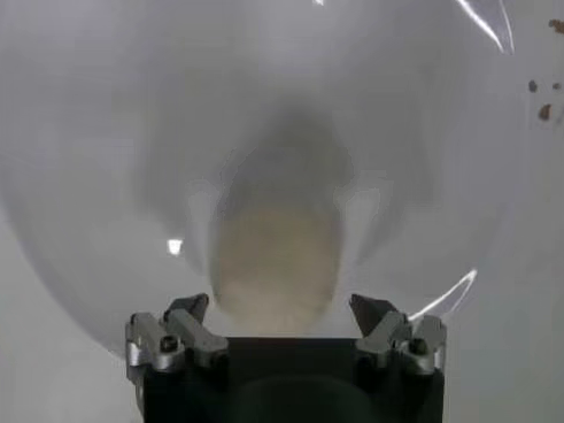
- pixel <171, 400> depth value: 12.5 centimetres
- depth at pixel <322, 248>: 25.7 centimetres
- far object pixel <548, 92> vs pixel <14, 44>: Pixel <548, 92>
- distance from pixel <45, 79> to pixel <548, 92>: 32.4 centimetres
- pixel <45, 79> camera depth: 21.2 centimetres
- depth of pixel <275, 187>: 25.0 centimetres
- depth at pixel <91, 322>: 24.0 centimetres
